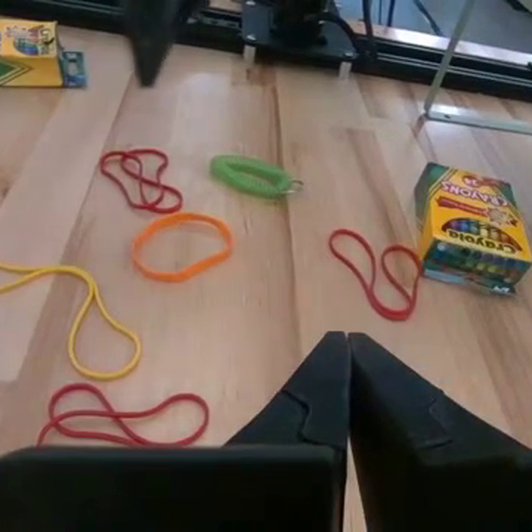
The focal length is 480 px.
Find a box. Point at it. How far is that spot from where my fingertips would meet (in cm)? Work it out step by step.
Where the fingertips would meet: at (355, 353), depth ≈ 10.9 cm
Box: at (475, 250), depth ≈ 32.5 cm
Ahead = object depth − fingertip depth = 32.5 − 10.9 = 21.6 cm
Right of the fingertips ≈ 10.2 cm
Down from the fingertips ≈ -3.2 cm
Straight-line distance = √(ahead² + right² + down²) = √(21.6² + 10.2² + (-3.2)²) = 24.1 cm
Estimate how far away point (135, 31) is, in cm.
27.6
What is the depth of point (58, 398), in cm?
22.2
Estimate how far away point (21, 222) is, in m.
0.292
